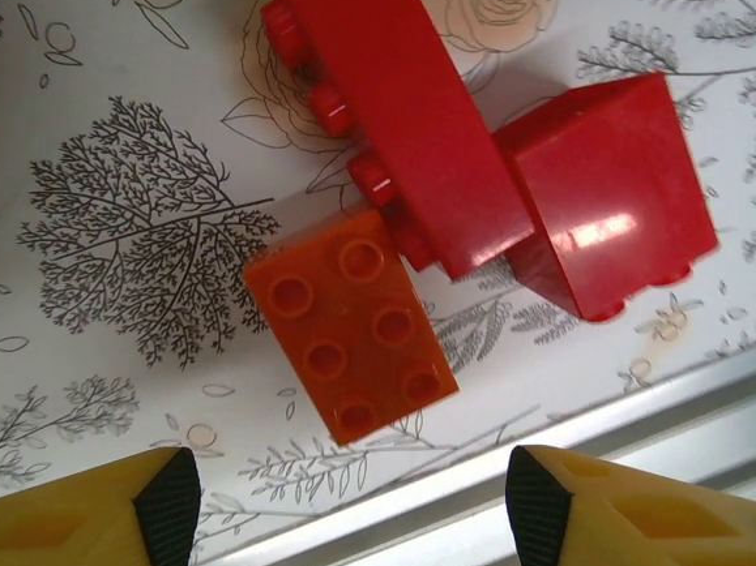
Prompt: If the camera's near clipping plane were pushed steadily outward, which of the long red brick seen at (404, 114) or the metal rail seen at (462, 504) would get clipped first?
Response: the long red brick

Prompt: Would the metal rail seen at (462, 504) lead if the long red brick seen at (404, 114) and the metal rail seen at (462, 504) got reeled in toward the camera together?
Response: no

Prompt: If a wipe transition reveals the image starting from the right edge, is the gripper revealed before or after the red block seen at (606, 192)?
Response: after

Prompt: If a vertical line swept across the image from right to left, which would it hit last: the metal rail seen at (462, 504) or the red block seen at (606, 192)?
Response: the metal rail

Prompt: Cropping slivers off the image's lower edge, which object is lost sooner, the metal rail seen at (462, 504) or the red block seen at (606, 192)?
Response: the metal rail

